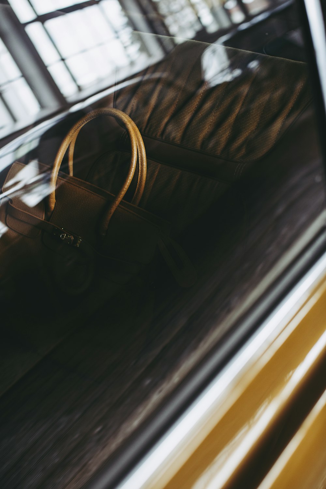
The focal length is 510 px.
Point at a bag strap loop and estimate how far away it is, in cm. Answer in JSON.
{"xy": [132, 168], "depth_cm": 71.2}
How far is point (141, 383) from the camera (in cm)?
62.3
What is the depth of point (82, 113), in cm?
81.0
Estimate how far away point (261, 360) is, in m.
0.619
